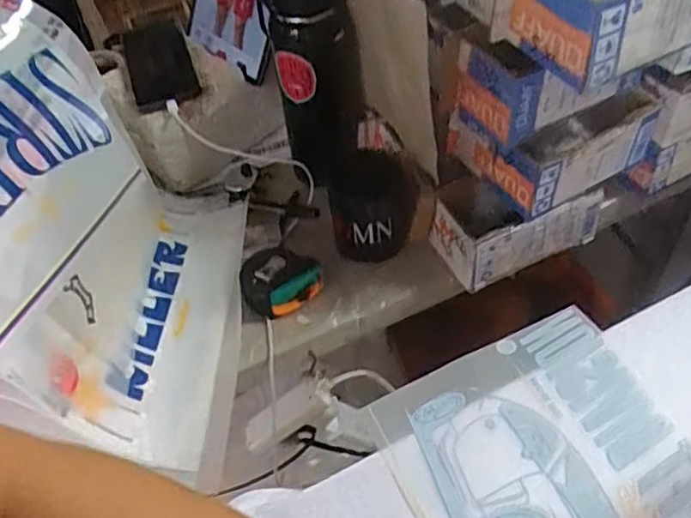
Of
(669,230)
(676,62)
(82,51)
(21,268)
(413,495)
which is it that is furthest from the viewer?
(669,230)

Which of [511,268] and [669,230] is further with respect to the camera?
[669,230]

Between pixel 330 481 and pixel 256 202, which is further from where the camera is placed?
pixel 256 202

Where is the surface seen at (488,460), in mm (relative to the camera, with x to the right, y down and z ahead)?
(96, 135, 444)

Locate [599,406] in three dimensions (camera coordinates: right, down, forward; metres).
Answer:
(0.176, 0.102, 0.460)

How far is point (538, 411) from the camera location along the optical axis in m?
0.47

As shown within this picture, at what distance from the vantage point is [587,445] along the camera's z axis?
44.4 centimetres

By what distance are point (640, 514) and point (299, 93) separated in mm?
512

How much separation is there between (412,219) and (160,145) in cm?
32.0

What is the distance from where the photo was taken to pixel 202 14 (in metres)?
0.84

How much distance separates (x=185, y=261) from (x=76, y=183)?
7.00 inches

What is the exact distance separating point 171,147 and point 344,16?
26.4 centimetres

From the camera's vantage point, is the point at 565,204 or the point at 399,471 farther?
the point at 565,204

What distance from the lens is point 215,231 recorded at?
30.14 inches

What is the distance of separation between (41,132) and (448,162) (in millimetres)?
386

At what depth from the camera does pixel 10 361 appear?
1.598 ft

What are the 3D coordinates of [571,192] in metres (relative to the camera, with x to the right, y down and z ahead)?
(0.221, -0.065, 0.650)

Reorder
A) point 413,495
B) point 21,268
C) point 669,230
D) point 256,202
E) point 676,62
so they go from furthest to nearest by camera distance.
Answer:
1. point 669,230
2. point 256,202
3. point 676,62
4. point 21,268
5. point 413,495

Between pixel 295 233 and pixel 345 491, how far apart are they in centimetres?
39.3

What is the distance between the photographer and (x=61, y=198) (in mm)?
556

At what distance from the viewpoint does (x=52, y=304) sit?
526 millimetres

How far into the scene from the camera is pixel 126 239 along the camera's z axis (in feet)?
2.20

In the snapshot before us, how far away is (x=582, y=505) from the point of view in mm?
420
